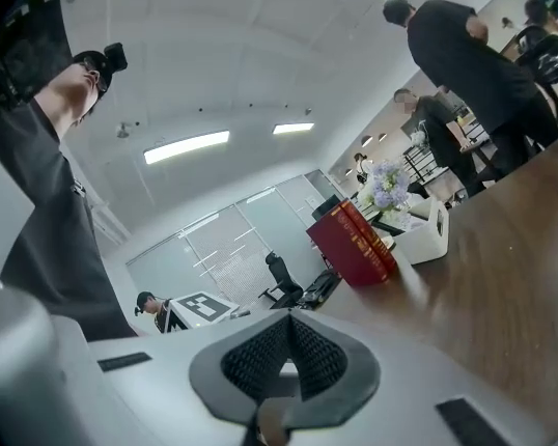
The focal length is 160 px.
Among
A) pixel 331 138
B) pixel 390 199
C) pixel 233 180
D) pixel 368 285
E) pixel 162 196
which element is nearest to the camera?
pixel 390 199

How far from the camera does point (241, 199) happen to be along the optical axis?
326.9cm

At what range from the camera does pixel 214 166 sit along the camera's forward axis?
3.401 metres

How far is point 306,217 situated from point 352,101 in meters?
3.375

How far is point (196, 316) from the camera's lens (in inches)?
5.80

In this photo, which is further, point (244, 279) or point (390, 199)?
point (244, 279)

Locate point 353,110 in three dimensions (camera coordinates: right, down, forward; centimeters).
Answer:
(191.5, -307.2, 346.7)

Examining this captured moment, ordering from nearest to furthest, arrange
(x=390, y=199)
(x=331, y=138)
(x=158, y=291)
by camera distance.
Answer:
(x=390, y=199) → (x=158, y=291) → (x=331, y=138)

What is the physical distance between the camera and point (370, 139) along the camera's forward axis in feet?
13.092

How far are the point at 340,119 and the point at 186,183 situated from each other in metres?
4.306

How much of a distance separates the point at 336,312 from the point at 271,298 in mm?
2318

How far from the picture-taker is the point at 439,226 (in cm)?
30.5

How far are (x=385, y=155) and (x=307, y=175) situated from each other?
250.3 cm

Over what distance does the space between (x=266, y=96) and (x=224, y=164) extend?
5.748 ft

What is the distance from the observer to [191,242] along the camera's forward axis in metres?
2.569

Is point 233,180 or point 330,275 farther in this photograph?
point 233,180

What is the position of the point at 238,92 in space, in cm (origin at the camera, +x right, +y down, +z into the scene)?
(-79.7, -242.5, 245.6)

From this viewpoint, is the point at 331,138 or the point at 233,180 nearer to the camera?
the point at 233,180

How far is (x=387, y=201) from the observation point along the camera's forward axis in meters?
0.369

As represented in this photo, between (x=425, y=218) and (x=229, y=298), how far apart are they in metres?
2.674

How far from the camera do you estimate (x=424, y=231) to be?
288mm

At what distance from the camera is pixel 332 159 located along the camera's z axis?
14.806ft

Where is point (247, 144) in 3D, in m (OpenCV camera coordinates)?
(-0.784, -1.906, 3.621)
